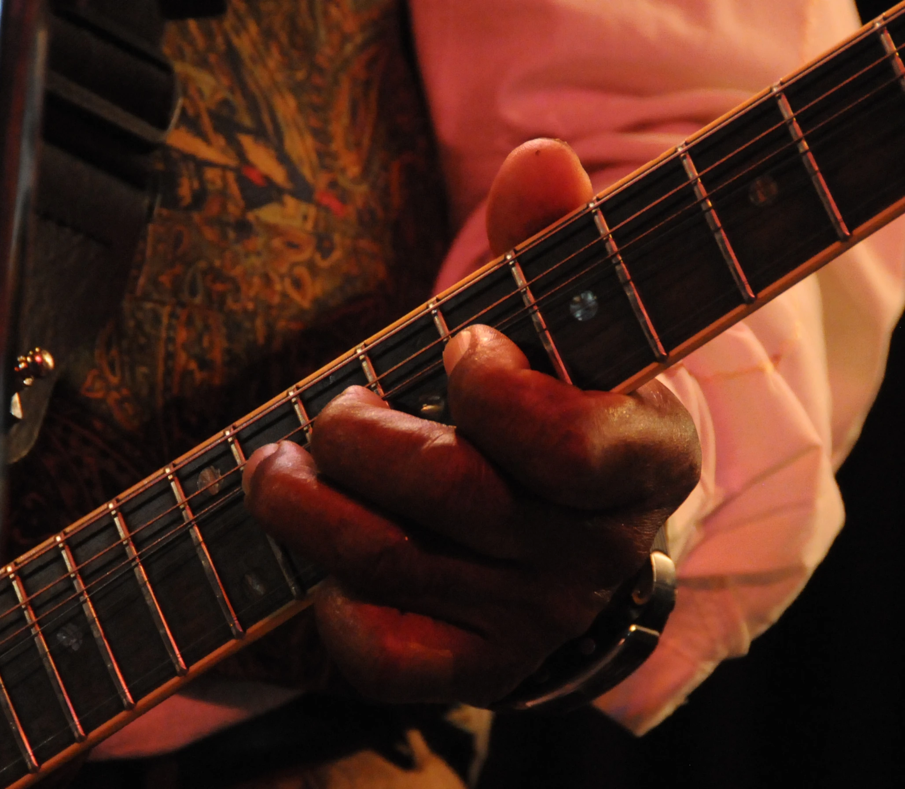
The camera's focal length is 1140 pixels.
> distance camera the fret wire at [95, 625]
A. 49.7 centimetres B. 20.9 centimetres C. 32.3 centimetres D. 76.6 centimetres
C
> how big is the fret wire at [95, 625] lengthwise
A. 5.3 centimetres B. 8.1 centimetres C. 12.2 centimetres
A
